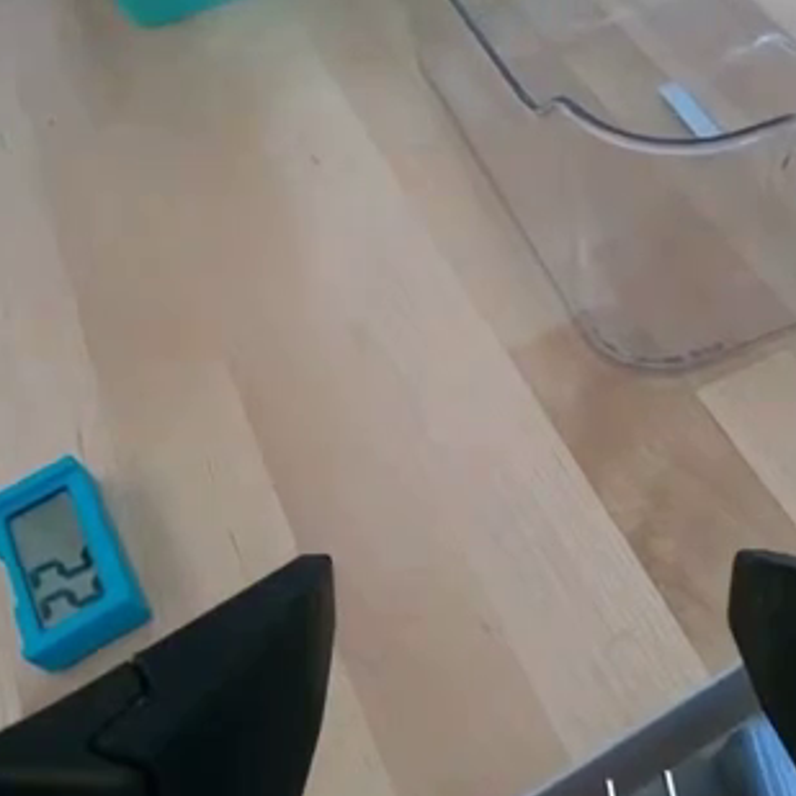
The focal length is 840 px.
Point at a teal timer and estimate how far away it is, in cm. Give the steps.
Position in the image: (75, 593)
Opposite edges: (11, 585), (118, 540)
Apparent size = √((118 - 11)² + (585 - 540)²) = 116 px
True size ≈ 3.5 cm
Distance = focal length × true size / apparent size = 840 × 3.5 / 116 = 25.3 cm
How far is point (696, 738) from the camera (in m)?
0.203
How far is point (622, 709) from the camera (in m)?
0.234
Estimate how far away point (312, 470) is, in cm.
28.5
